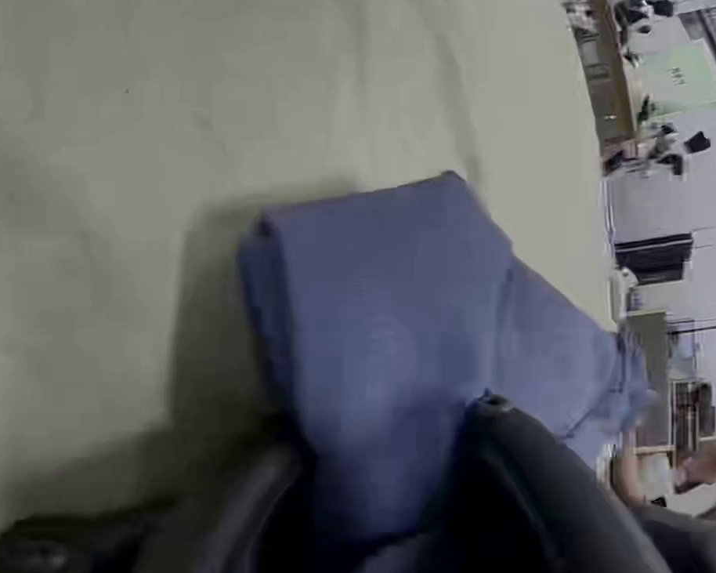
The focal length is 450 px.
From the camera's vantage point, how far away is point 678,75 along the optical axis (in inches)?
153.69

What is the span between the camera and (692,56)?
3829 millimetres

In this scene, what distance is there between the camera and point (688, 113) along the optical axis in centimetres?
390.8

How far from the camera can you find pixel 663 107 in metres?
3.958

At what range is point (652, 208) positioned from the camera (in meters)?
4.558

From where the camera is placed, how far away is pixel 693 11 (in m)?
4.600
